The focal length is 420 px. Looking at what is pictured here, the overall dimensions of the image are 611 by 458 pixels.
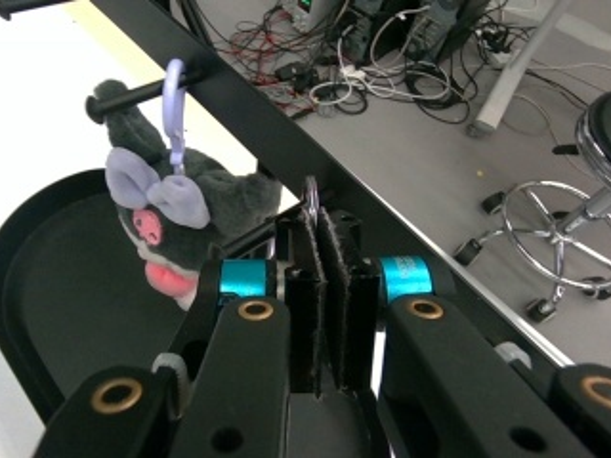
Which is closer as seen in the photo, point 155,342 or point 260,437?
point 260,437

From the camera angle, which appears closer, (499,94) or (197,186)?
(197,186)

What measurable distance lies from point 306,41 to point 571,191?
3.296 feet

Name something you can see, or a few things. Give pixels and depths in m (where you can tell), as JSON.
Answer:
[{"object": "thin silver ring", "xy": [310, 195]}, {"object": "black bar", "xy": [249, 105], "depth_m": 0.134}, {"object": "black oval tray", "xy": [58, 306], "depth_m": 0.266}, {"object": "lilac clip", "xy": [174, 105], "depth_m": 0.134}, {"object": "grey plush keychain", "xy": [172, 224], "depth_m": 0.175}]

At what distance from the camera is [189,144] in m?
0.37

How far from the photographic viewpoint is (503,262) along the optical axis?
3.762ft

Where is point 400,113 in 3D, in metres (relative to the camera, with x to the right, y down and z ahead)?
(0.315, -0.389, 1.426)

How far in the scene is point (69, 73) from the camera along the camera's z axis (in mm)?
381

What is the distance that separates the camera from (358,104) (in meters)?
1.42

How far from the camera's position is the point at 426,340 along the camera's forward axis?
0.06 meters

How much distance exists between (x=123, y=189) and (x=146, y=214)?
0.60 inches

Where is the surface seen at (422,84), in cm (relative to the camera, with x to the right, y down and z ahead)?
(41.6, -51.6, 151.9)

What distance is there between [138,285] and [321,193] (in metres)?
0.22

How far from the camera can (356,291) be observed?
7.9 cm

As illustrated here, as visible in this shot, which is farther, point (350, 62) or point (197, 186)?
point (350, 62)

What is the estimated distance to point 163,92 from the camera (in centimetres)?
13.6

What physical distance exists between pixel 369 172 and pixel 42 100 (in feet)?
3.30

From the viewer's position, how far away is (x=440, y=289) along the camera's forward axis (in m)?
0.08
